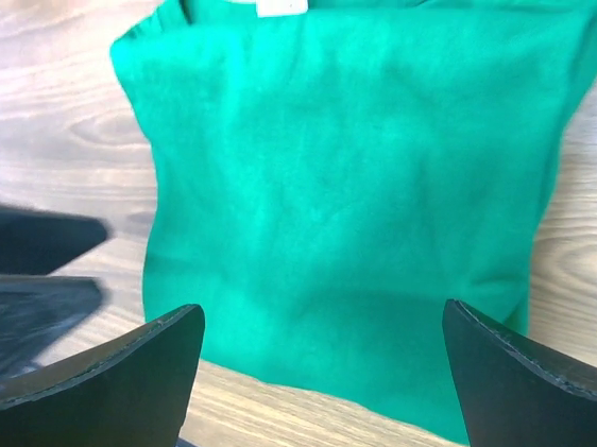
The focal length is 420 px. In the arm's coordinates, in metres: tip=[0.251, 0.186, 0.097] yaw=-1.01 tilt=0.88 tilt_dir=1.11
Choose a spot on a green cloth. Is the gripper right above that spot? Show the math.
Green cloth: pixel (357, 151)
Where the gripper would land: (394, 280)
Gap right in the image: about -0.017 m
Gap up in the image: about 0.060 m
Image right, in the arm's axes = (cos(yaw), sin(yaw)) = (cos(-1.01), sin(-1.01)) = (0.532, -0.847)
Image up, in the arm's axes = (-sin(yaw), cos(yaw)) = (0.847, 0.532)
Move = gap right * image right + gap up * image up = -0.017 * (0.532, -0.847) + 0.060 * (0.847, 0.532) = (0.042, 0.046) m
Goal = tip + move = (0.251, 0.186) + (0.042, 0.046) = (0.293, 0.232) m
Distance to move = sqrt(0.042^2 + 0.046^2) = 0.062 m
Lined up (within 0.02 m)? 0.062 >= 0.02, so no
